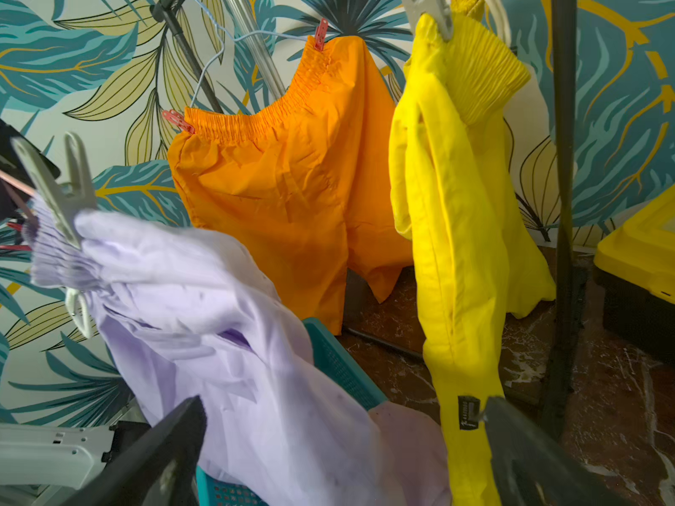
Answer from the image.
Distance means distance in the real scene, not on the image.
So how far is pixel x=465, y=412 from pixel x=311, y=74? Around 18.6 in, point to point.
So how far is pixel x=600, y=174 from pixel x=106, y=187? Around 38.1 in, point to point.
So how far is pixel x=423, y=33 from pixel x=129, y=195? Around 28.9 in, point to point.
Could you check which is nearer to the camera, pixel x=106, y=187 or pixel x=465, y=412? It's pixel x=465, y=412.
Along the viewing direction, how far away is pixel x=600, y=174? About 18.7 in from the camera.
